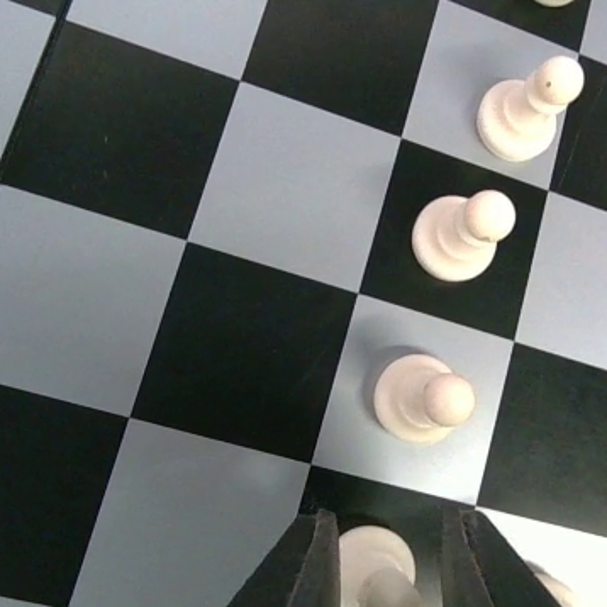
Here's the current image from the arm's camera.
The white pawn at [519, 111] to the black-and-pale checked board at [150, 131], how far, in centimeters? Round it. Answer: 7
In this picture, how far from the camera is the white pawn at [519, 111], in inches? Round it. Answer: 5
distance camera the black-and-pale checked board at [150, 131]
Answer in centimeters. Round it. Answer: 12
